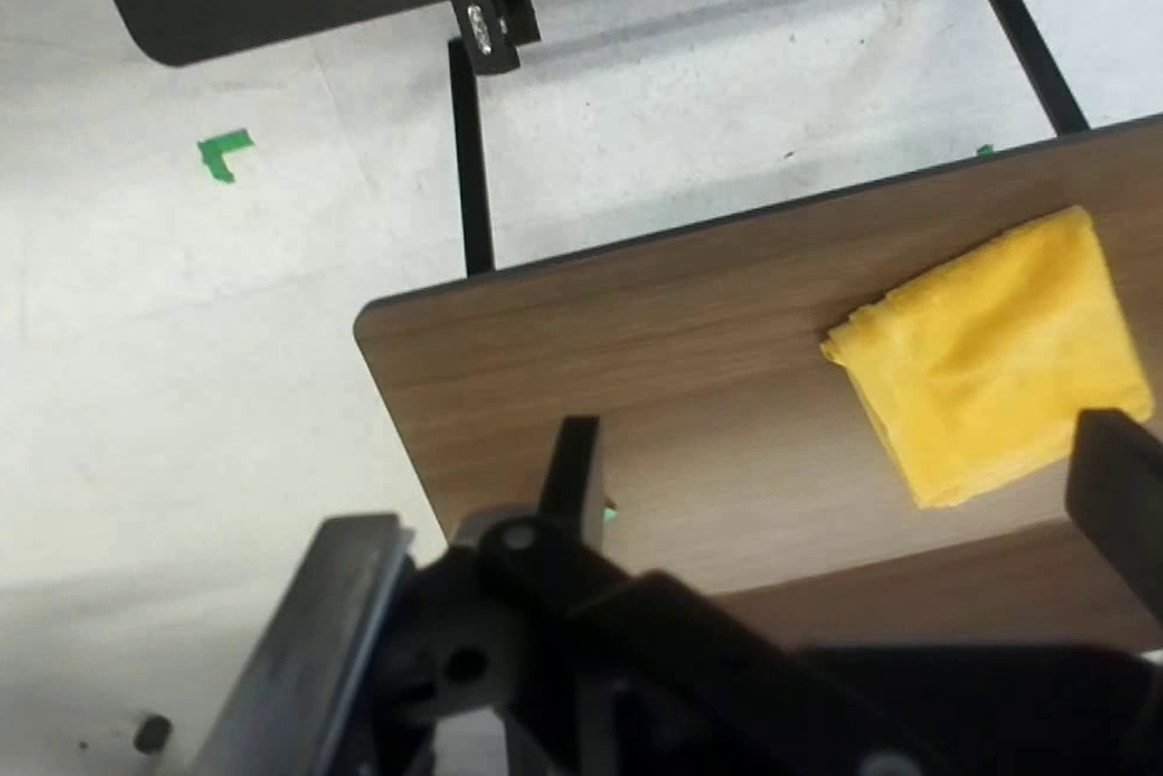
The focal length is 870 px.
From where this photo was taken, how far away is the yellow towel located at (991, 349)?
55.3 centimeters.
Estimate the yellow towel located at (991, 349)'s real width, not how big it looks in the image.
16.8 centimeters.
